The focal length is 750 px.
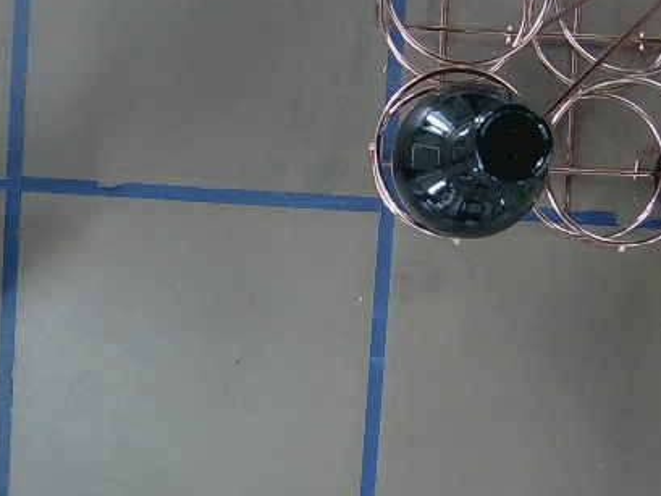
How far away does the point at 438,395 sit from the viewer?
49.6cm

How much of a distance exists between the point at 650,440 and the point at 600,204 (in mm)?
163

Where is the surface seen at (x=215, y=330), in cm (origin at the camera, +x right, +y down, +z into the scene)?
(-7.5, 5.4, 50.4)

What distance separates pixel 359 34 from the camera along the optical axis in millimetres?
484

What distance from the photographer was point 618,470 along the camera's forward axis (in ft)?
1.612

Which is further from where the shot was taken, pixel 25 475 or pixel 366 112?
pixel 25 475

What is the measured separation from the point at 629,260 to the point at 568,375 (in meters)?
0.087

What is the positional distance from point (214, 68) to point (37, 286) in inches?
7.25

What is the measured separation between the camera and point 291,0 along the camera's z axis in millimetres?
485

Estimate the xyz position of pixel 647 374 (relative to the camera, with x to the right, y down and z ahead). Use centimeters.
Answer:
(21.2, 8.5, 48.6)

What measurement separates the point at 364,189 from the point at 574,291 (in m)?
0.155

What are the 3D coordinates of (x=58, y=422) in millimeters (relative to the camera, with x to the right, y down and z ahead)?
(-179, 116, 515)

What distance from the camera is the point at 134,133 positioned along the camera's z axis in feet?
1.634

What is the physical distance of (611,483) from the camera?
1.615 ft

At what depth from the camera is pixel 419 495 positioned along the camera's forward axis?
19.75 inches

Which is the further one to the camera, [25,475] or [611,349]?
[25,475]

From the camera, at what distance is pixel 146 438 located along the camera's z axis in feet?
1.678

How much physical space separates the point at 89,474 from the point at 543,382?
309mm

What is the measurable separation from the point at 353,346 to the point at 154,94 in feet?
0.688

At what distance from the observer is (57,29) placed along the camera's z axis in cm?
49.6
